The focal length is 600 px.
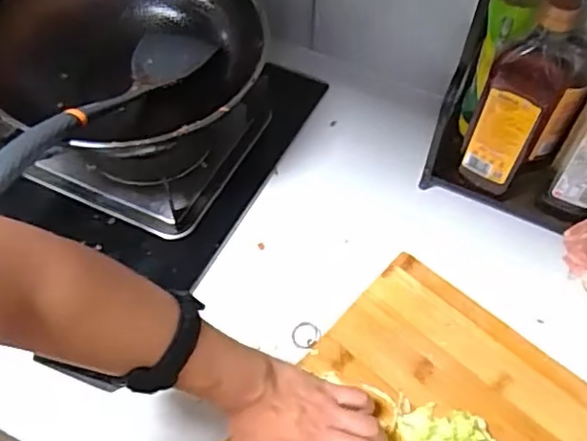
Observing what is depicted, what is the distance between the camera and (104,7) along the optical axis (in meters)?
0.72

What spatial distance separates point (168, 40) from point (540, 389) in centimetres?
57.0

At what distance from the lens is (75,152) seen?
73.2cm

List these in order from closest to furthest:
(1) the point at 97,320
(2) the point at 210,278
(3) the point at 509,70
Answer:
(1) the point at 97,320, (3) the point at 509,70, (2) the point at 210,278

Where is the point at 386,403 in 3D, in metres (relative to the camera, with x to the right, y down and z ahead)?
(0.087, 0.168, 0.563)

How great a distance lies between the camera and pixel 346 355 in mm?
590

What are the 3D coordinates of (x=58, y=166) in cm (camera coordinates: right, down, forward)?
(-28.0, -6.6, 72.5)

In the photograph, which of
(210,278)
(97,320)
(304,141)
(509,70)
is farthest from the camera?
(304,141)

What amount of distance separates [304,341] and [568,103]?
37.4 centimetres

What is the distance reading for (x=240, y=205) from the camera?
2.298 ft

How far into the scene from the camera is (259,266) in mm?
667

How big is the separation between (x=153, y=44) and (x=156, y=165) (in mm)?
162

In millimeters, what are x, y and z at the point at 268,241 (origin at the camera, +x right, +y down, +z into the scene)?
(-28, 22, 680)

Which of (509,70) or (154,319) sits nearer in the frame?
(154,319)

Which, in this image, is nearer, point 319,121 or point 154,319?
point 154,319

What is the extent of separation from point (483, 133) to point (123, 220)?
16.15 inches

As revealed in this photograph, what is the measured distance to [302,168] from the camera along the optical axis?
0.75 meters

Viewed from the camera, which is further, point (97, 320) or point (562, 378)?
point (562, 378)

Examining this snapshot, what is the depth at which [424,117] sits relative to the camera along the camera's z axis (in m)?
0.77

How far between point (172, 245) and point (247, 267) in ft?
0.28

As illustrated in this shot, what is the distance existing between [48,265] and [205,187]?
364 millimetres

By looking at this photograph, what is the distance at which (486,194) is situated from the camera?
27.75 inches

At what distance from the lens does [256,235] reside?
68.1 cm
